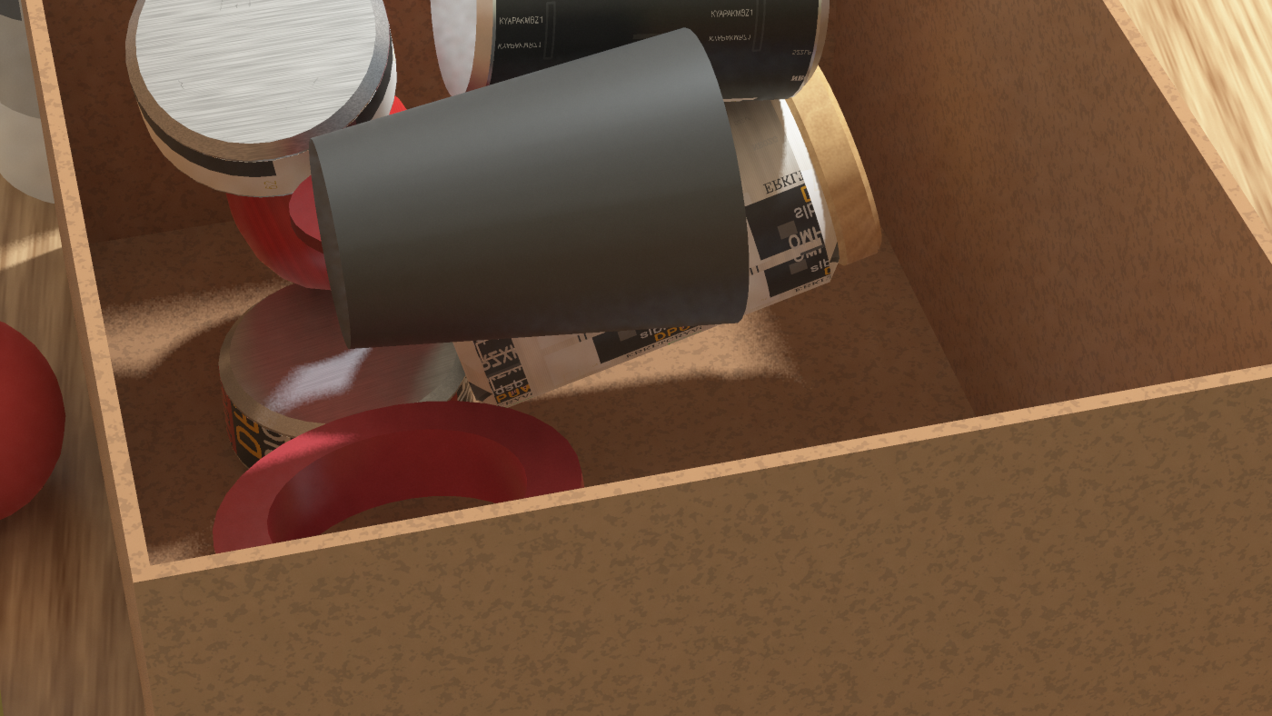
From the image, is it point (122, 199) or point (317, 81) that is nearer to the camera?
point (317, 81)

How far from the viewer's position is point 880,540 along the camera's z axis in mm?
753

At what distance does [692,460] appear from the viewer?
104.4cm

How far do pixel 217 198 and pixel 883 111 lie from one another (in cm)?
24.7

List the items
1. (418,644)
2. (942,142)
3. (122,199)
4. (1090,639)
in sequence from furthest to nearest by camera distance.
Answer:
(122,199) > (942,142) > (1090,639) > (418,644)

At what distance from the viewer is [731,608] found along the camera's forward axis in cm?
75.5

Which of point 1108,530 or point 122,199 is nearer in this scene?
point 1108,530

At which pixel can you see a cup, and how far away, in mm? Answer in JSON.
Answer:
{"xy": [540, 205], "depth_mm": 838}

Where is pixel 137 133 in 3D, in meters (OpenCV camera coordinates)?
(-0.179, -0.081, 1.105)

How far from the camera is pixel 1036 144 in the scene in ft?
3.110

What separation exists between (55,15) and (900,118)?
29.8 cm

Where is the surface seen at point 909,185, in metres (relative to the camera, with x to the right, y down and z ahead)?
(0.097, -0.061, 1.091)

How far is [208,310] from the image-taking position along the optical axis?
3.620 ft

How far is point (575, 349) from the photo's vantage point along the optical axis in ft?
3.218

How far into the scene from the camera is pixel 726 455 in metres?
1.045

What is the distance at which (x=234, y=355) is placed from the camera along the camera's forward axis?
40.64 inches

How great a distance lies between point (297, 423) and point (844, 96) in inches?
10.61

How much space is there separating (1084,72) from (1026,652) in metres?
0.190
